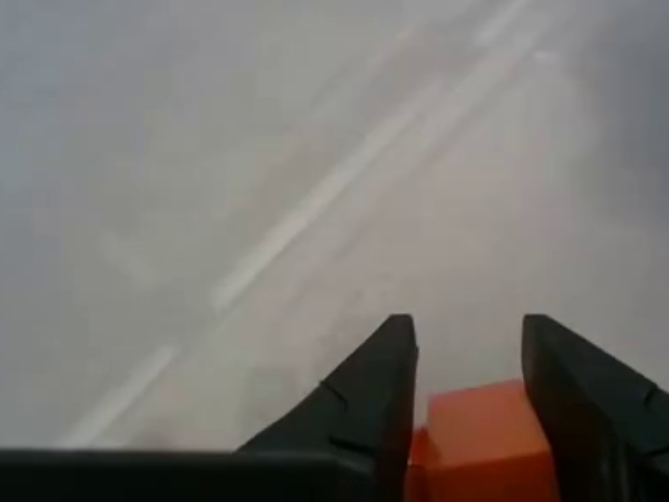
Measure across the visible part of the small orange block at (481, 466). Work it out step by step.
Physical size ≈ 2.1 cm
Opposite edges: (409, 466), (553, 466)
Size in the image = 553 − 409 = 144 px
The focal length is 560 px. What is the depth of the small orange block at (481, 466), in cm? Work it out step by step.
Depth = focal length × physical size / size in the image = 560 × 2.1 / 144 = 8.2 cm
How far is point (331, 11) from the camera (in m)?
0.25
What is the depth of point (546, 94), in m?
0.25
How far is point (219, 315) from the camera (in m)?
0.22
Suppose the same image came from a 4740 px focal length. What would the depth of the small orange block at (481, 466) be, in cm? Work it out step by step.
Depth = focal length × physical size / size in the image = 4740 × 2.1 / 144 = 69.1 cm
